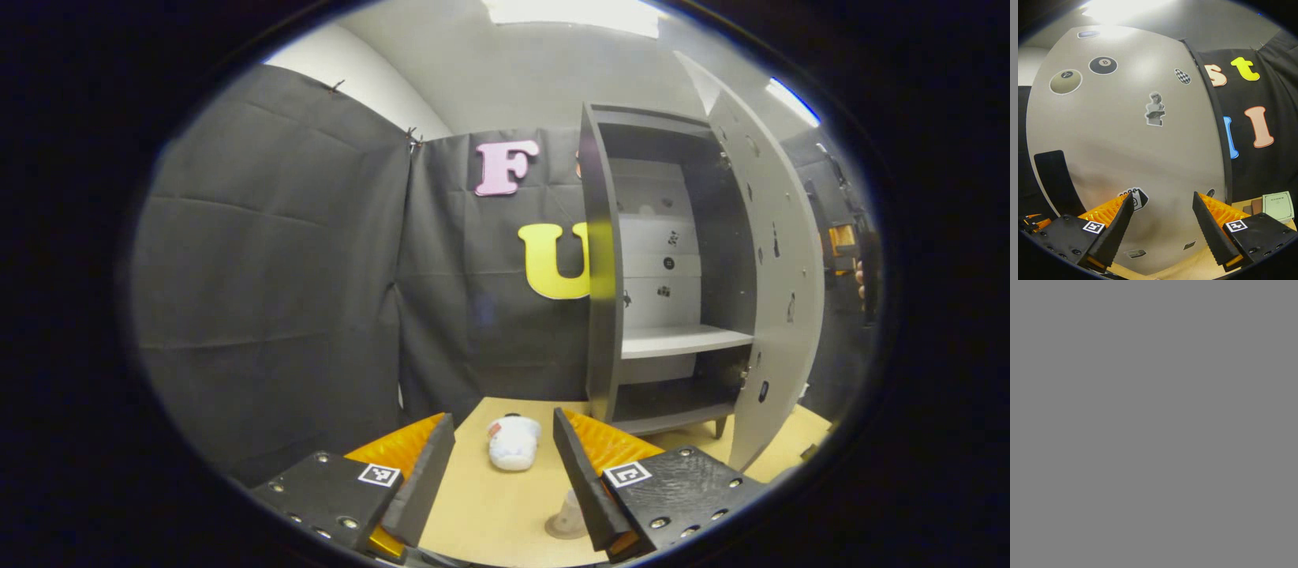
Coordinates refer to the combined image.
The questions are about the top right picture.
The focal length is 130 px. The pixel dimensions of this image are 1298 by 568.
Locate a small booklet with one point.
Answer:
(1277, 205)

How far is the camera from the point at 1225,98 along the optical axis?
0.66 m

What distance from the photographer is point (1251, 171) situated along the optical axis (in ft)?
1.94

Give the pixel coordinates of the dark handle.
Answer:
(1058, 183)

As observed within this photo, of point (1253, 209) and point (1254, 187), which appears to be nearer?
point (1253, 209)

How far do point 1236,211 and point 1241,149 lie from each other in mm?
697

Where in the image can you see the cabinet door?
(1130, 155)

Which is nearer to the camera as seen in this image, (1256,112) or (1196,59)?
(1196,59)

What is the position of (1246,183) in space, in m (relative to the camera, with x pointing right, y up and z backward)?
(0.568, -0.314, -0.600)

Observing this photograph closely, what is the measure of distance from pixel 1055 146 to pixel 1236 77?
3.124 ft

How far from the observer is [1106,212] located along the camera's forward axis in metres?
0.09

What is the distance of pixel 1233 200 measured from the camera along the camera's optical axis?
2.060ft

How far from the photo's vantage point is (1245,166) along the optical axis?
2.001 ft

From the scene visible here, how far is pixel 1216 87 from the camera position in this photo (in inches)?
26.43

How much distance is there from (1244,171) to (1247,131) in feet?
0.93

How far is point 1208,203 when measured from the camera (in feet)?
0.34

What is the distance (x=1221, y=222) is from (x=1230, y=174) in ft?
0.82

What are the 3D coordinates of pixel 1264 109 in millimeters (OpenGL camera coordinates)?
(664, 222, -544)

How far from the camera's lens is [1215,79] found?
2.204 feet

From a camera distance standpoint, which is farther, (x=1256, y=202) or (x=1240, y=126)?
(x=1240, y=126)
